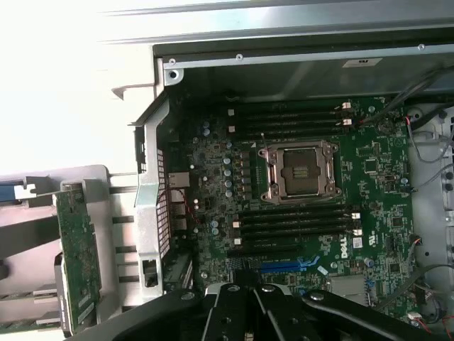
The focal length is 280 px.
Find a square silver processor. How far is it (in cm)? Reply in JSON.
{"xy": [300, 174], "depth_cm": 35.2}
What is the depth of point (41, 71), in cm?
37.0
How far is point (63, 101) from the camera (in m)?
0.37
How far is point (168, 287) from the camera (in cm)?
24.1
